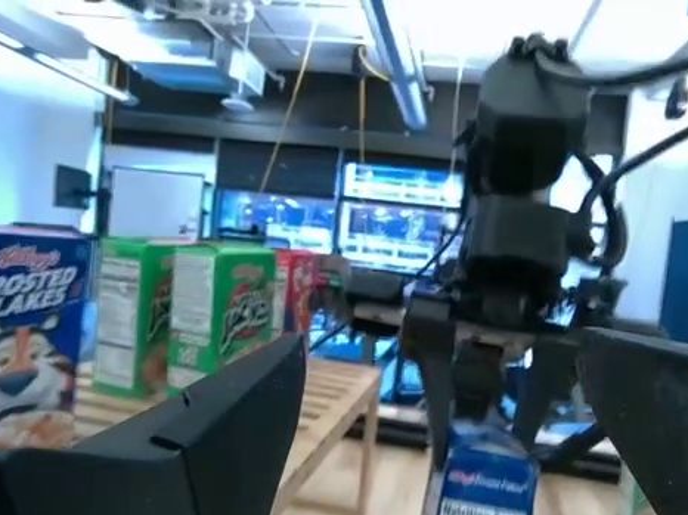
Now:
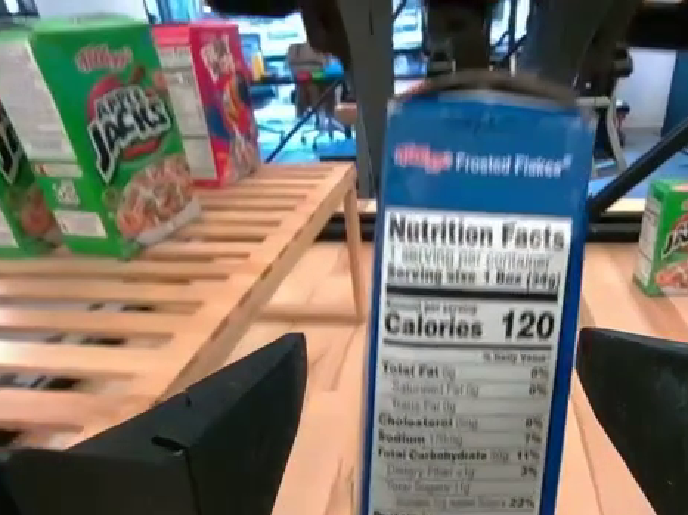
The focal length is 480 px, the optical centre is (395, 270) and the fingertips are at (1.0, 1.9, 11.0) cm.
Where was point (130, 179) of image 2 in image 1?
[233, 353]
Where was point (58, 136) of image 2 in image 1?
[202, 316]
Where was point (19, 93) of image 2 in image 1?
[191, 285]
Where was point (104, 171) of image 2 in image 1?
[221, 345]
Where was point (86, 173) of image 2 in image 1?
[211, 344]
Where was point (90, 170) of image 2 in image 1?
[215, 343]
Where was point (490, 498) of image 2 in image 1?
out of view
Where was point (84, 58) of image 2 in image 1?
[238, 269]
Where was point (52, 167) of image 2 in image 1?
[186, 336]
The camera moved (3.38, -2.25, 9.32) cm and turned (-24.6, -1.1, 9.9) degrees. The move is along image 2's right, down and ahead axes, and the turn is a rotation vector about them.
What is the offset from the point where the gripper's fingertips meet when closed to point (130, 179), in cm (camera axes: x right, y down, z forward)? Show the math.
Match in image 1: (233, 353)
Lens distortion: small
With the camera's turn undone = (233, 353) rotated by (24.6, 1.1, -9.9) degrees = (241, 171)
Parallax in x = 241 - 130 = 111 px
Pixels from centre = 241 - 395 = -154 px
Depth = (focal length * move right - pixels from centre * move ahead) / parallax = (480 * 3.38 - (-154) * 9.32) / 111 = (1622.4 - (-1435.28)) / 111 = 3057.68 / 111 = 27.5 cm
Right of the camera ≈ -15.3 cm
Down from the camera ≈ -5.3 cm
From the fingertips = (right, down, depth) - fingertips = (-15.3, -5.3, 27.5) - (1.0, 1.9, 11.0) = (-16.3, -7.2, 16.5) cm
Between the fingers? no
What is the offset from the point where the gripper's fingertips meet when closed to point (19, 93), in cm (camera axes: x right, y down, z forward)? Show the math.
Match in image 1: (191, 285)
Lens distortion: small
With the camera's turn undone = (191, 285) rotated by (24.6, 1.1, -9.9) degrees = (176, 108)
Parallax in x = 176 - 19 = 157 px
Pixels from centre = 176 - 395 = -219 px
Depth = (focal length * move right - pixels from centre * move ahead) / parallax = (480 * 3.38 - (-219) * 9.32) / 157 = (1622.4 - (-2041.08)) / 157 = 3663.48 / 157 = 23.3 cm
Right of the camera ≈ -18.5 cm
Down from the camera ≈ -8.8 cm
From the fingertips = (right, down, depth) - fingertips = (-18.5, -8.8, 23.3) - (1.0, 1.9, 11.0) = (-19.5, -10.7, 12.3) cm
Between the fingers? no
